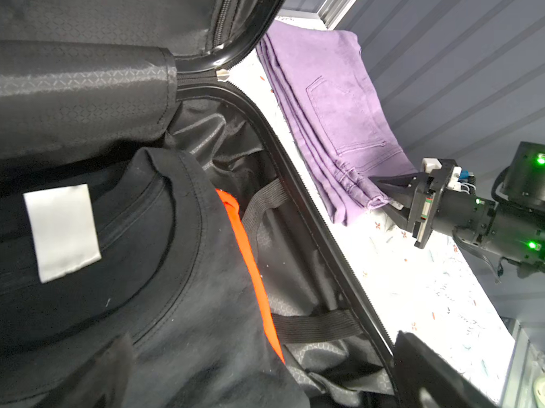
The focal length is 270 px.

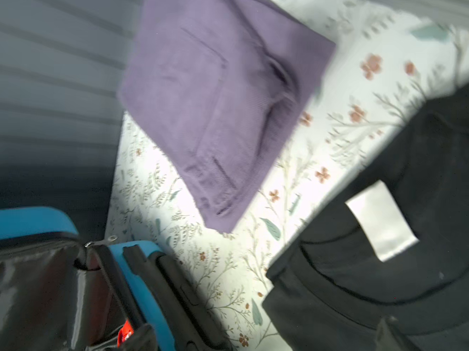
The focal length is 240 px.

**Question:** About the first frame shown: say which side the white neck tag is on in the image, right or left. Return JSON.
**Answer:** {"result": "left"}

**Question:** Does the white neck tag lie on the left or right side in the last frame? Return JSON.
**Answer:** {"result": "right"}

